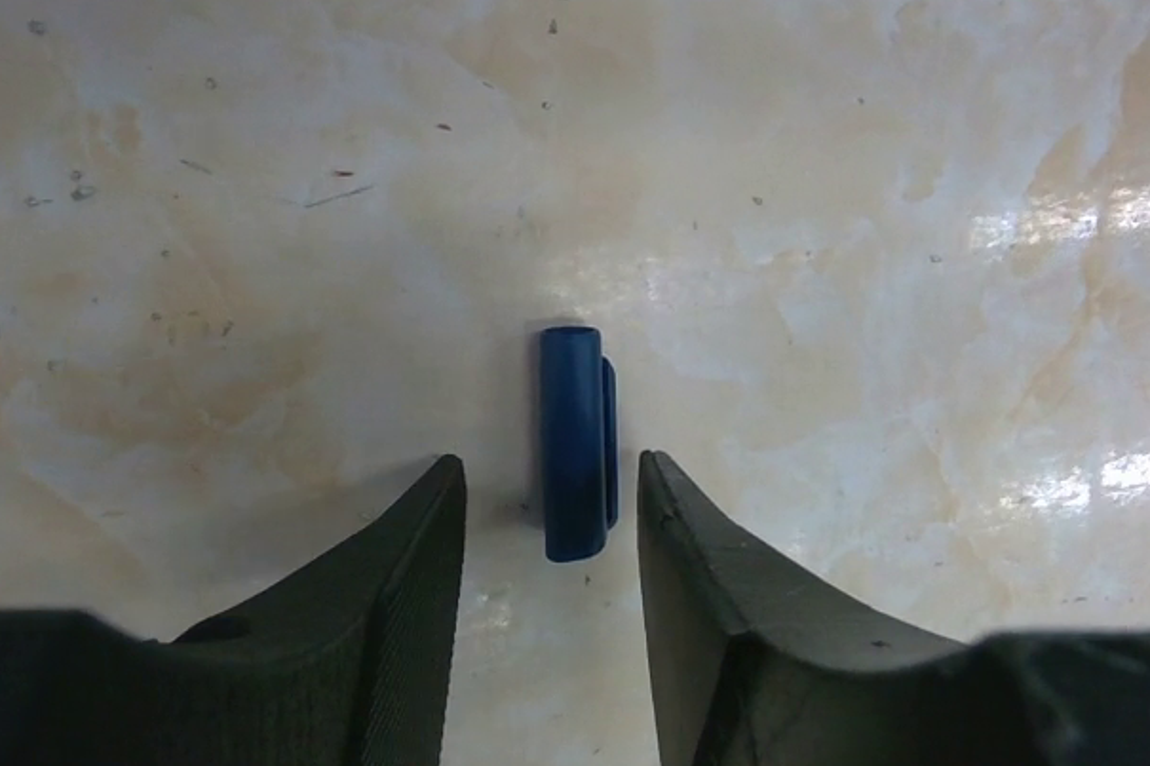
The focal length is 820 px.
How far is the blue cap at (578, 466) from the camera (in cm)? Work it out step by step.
True span ~ 4.4 cm
Edge pixels: (574, 325), (582, 559)
Span in the image = sqrt((582 - 574)**2 + (559 - 325)**2) = 234 px
Distance from the camera = focal length * true span / span in the image = 820 * 4.4 / 234 = 15.4 cm
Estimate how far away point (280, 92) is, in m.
0.133
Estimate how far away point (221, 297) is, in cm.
13.9
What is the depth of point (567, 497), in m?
0.151
